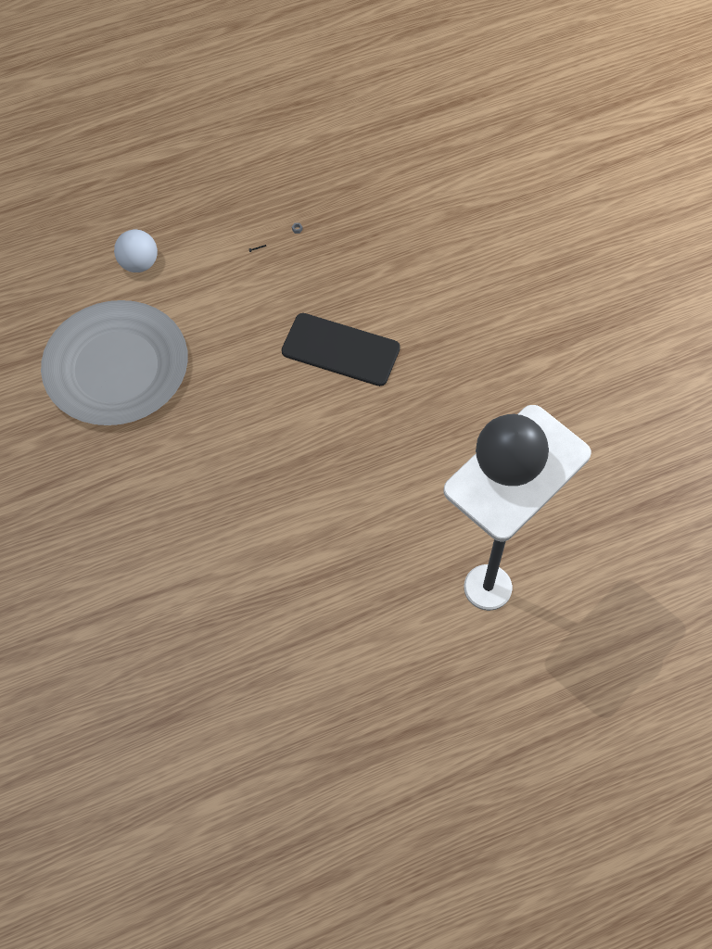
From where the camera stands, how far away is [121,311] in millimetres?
1573

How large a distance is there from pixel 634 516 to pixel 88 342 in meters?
0.732

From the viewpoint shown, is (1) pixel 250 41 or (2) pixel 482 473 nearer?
(2) pixel 482 473

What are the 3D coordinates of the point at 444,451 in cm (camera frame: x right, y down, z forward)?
(11.0, -2.8, 149.2)

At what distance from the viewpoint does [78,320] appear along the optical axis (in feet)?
5.136

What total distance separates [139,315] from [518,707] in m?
0.701

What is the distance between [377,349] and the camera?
1550 millimetres

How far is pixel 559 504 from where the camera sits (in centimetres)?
145.9

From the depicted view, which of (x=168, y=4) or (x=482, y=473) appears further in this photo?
(x=168, y=4)

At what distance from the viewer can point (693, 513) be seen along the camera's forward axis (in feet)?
4.764

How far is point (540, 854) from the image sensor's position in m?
1.276

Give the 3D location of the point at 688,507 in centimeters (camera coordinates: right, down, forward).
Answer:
(40.5, 4.0, 145.6)

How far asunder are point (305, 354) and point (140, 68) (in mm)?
569

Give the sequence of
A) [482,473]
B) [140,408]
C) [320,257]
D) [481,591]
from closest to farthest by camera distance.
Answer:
[482,473] → [481,591] → [140,408] → [320,257]

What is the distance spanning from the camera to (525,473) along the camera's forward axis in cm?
107.8

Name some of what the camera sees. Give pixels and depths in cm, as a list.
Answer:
- phone (341, 349): 155.0 cm
- ball (512, 449): 106.9 cm

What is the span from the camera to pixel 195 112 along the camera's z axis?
5.719 ft

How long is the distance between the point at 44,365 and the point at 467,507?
676 mm
